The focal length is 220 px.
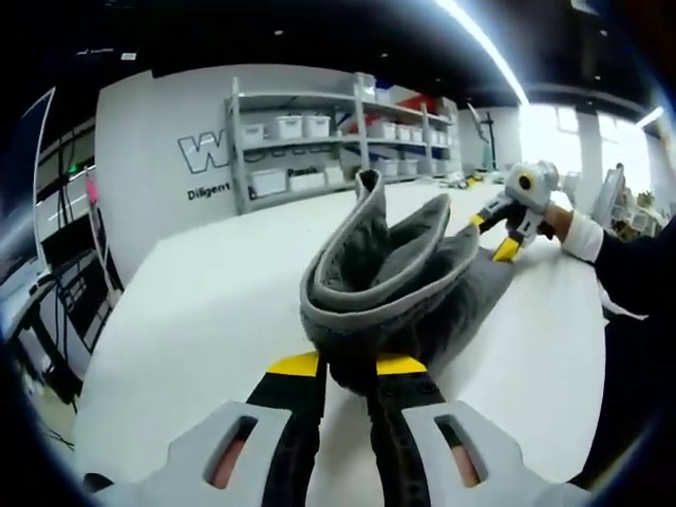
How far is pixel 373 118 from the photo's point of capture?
10.451ft

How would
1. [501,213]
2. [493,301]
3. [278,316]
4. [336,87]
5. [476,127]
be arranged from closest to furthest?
[493,301]
[278,316]
[501,213]
[476,127]
[336,87]

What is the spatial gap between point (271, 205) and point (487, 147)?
242.2cm

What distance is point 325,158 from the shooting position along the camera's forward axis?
116.15 inches

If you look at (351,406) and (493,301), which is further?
(493,301)

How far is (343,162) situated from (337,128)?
52.2 cm

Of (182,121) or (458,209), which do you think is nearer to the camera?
(458,209)

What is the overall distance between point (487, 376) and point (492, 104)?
6346 mm

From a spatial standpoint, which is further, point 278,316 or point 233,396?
point 278,316

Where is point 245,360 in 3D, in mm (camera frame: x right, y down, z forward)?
(-88, 99, 175)

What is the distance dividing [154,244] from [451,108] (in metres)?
5.929

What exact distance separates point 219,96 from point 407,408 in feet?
10.073

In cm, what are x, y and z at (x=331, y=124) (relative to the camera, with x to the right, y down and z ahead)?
(-15.0, -181.1, 279.4)

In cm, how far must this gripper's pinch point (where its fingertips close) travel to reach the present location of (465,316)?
10.3

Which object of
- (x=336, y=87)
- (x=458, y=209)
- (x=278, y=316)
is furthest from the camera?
(x=336, y=87)

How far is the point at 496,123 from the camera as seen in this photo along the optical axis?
12.887 feet

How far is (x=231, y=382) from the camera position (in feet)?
0.489

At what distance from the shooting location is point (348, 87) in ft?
8.004

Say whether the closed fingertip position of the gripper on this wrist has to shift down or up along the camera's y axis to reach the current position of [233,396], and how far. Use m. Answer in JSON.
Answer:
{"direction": "down", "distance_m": 0.064}

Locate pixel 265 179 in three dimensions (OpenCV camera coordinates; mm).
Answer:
(-817, -790, 2223)

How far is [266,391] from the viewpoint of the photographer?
0.238 ft

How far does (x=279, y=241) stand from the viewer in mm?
507

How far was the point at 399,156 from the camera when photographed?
3.796 meters

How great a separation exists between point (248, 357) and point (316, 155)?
9.987 ft

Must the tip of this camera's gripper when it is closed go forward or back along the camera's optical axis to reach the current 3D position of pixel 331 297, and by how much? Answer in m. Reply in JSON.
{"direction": "back", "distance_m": 0.029}

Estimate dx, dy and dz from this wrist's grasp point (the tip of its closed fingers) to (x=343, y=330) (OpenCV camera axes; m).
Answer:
(0.003, -0.018, -0.035)

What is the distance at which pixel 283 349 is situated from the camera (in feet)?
0.623
